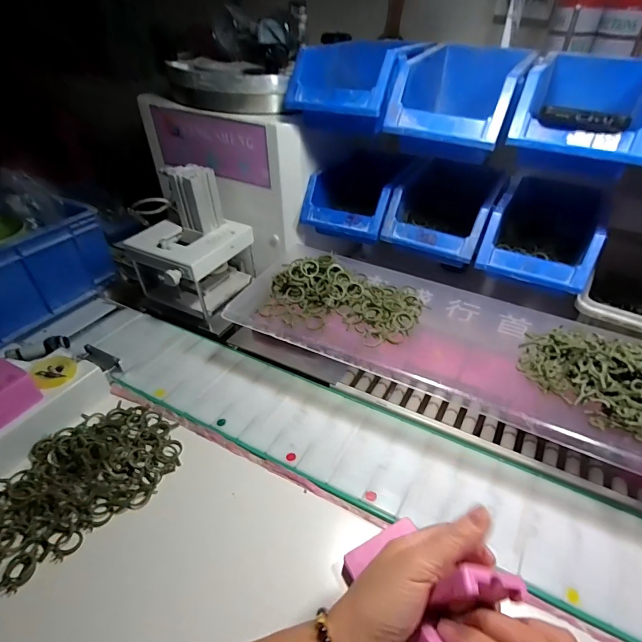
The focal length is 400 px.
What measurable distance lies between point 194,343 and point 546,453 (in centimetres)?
46.5

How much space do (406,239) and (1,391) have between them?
468mm

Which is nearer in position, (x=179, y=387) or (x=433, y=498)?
(x=433, y=498)

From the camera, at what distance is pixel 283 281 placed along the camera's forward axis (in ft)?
1.562

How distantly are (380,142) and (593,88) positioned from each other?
296 mm

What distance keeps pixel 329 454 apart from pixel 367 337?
13.2cm

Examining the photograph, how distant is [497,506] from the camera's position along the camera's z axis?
363 mm

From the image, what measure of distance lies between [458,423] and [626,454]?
0.571 feet

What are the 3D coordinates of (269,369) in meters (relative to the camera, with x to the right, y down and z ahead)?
(-0.065, 0.066, 0.522)

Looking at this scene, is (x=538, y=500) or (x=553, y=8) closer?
(x=538, y=500)

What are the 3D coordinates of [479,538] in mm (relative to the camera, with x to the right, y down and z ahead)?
(98, 135, 227)

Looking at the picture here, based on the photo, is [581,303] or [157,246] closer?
[581,303]

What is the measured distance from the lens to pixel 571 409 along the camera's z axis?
0.346 meters

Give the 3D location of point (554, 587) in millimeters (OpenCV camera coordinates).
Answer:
(202, 230, 309)

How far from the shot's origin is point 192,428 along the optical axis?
0.454 metres

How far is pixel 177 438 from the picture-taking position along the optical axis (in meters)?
0.442

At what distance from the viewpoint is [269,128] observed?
1.728 feet

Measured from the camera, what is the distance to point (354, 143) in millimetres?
668

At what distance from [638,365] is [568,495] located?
143mm

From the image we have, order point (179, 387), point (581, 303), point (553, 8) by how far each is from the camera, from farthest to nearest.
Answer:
point (553, 8) > point (179, 387) > point (581, 303)

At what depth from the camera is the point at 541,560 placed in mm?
324

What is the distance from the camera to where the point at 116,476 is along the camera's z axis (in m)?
0.403

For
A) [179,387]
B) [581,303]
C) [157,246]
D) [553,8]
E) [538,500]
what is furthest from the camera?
[553,8]
